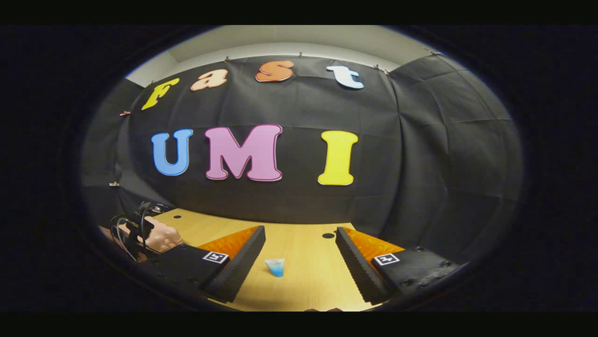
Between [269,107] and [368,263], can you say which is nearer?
[368,263]

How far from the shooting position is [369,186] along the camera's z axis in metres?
0.64

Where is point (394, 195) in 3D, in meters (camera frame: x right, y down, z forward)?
(0.544, 0.101, 0.662)

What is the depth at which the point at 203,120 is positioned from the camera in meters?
0.51

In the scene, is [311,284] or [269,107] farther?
[269,107]

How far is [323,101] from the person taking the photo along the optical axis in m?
0.53

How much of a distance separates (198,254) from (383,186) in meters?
0.78

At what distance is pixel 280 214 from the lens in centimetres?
67.1

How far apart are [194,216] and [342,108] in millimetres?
1063

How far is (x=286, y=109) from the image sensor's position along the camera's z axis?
531mm

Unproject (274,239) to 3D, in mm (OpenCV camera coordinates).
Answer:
(-109, 296, 564)

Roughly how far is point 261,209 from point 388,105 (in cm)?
92.0

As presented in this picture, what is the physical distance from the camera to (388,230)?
655mm

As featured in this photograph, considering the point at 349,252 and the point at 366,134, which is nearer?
the point at 349,252

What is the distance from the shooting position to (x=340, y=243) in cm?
12.1

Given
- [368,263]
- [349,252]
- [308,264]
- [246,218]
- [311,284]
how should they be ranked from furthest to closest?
[246,218] → [308,264] → [311,284] → [349,252] → [368,263]

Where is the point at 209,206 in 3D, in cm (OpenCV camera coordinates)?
(-49.7, 16.5, 64.8)

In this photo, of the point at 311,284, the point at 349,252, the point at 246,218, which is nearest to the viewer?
the point at 349,252

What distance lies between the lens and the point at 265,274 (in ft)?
1.09

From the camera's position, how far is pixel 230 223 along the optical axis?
2.171 feet

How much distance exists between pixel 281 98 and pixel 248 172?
408 mm

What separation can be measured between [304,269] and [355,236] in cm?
38.1

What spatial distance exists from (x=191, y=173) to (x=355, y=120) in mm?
876
